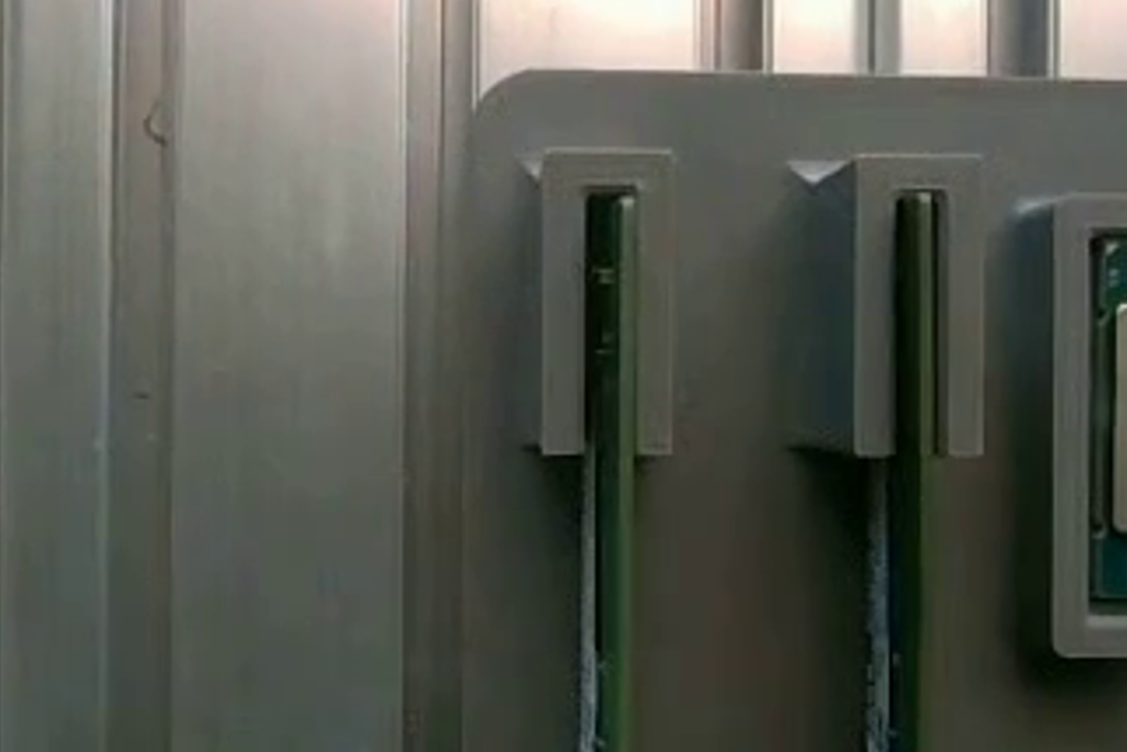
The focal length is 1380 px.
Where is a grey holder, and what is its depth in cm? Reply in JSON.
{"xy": [845, 344], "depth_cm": 16.4}
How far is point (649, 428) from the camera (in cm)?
16.1
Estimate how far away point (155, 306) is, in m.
0.188
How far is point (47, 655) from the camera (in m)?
0.187
